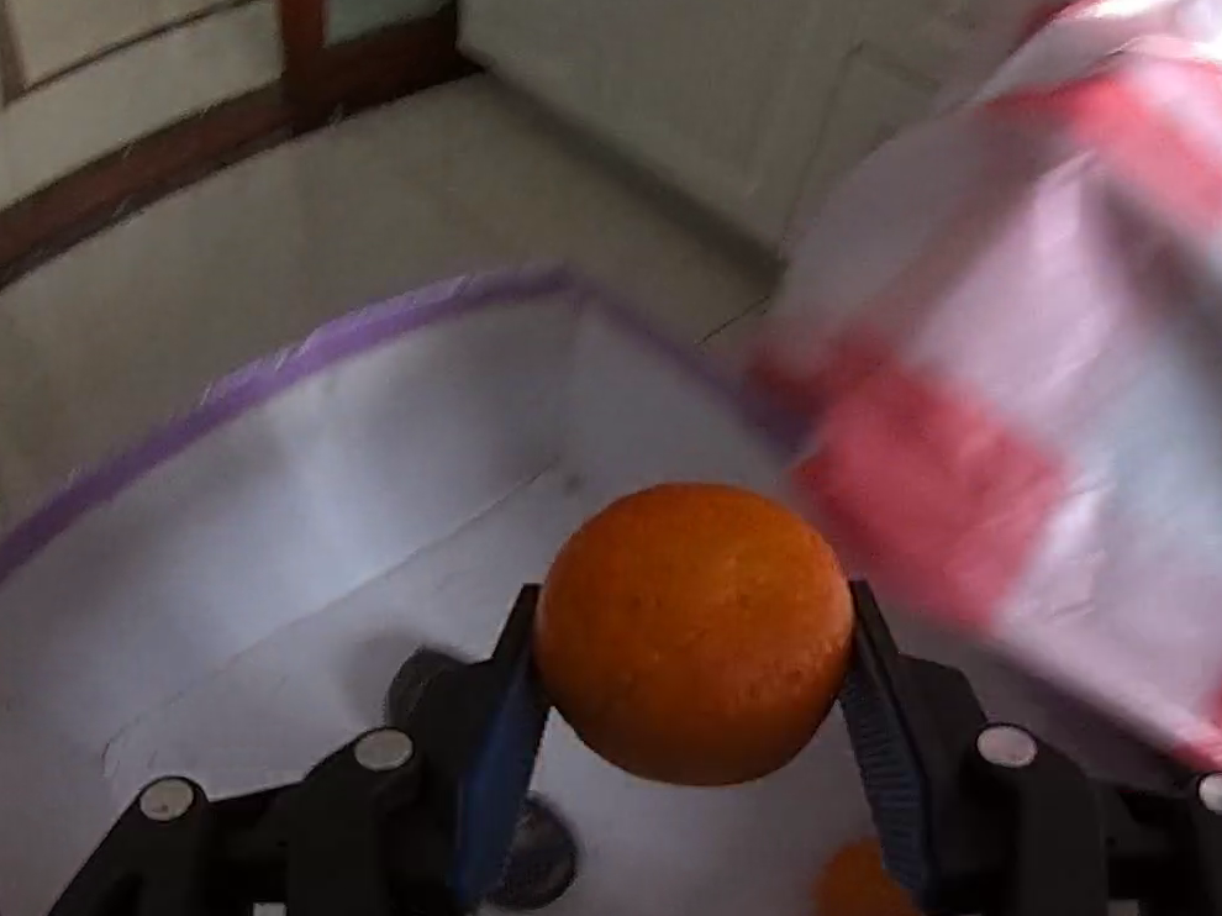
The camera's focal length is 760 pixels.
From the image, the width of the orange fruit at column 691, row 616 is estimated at 4.1 centimetres.
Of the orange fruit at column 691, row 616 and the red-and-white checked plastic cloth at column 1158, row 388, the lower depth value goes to the orange fruit.
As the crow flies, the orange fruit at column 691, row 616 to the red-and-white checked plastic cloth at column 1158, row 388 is 9.1 centimetres.
